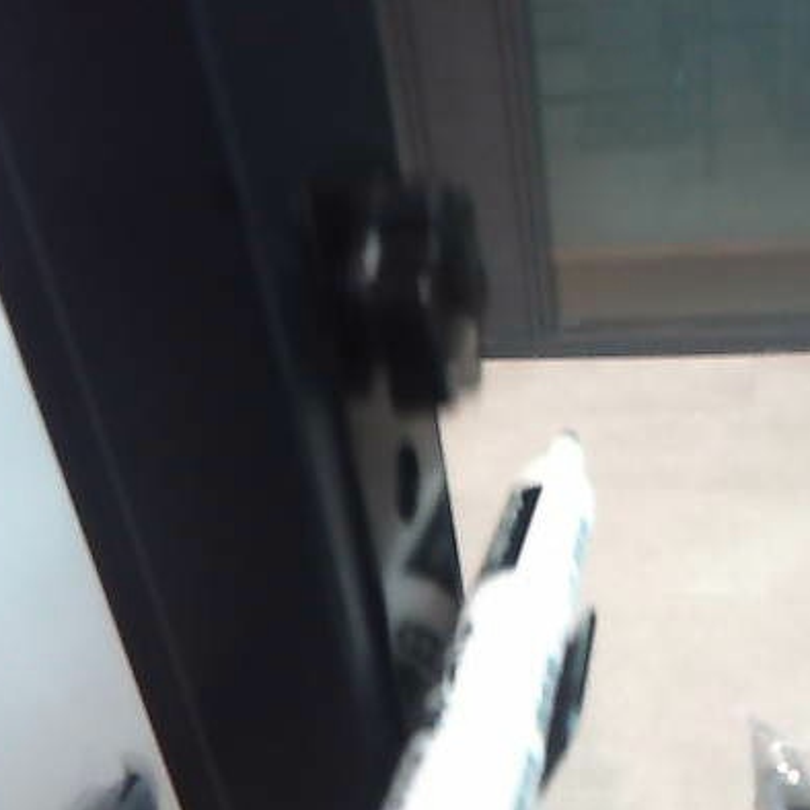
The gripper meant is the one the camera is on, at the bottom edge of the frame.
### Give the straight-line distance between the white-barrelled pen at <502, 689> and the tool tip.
0.012m

